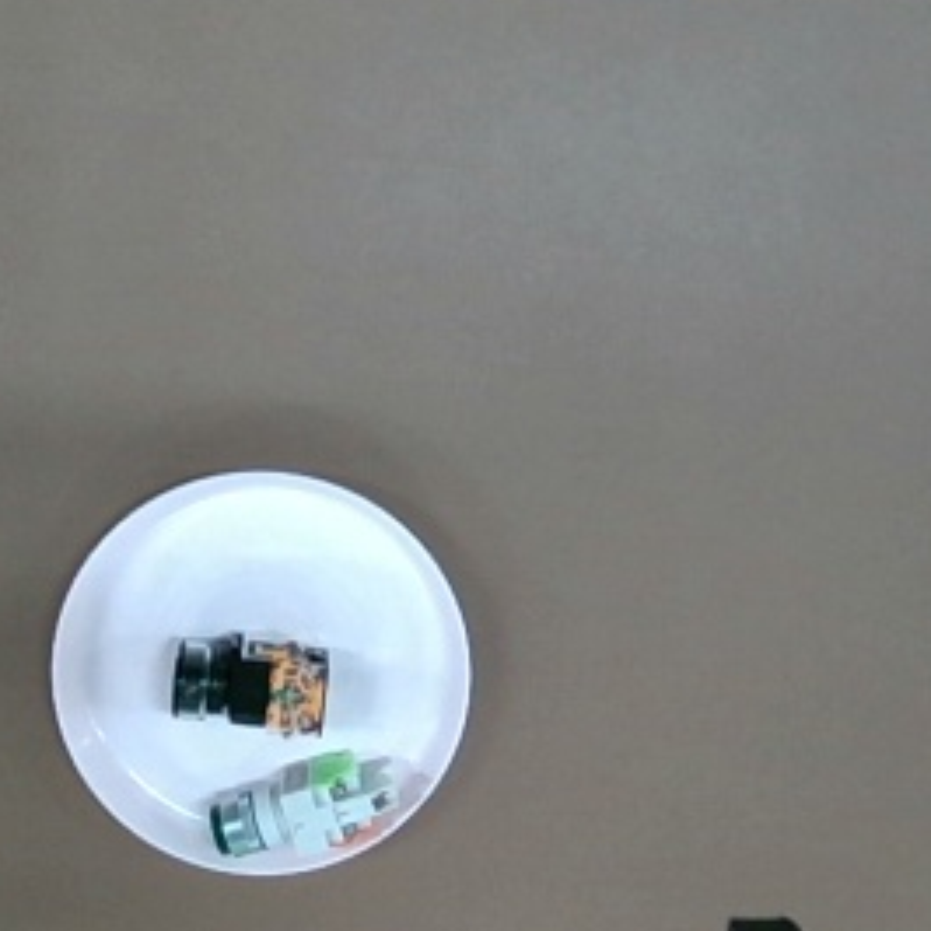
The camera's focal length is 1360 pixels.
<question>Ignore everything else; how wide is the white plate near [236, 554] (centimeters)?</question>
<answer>18.4 cm</answer>
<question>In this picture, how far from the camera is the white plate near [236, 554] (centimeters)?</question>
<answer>60.3 cm</answer>
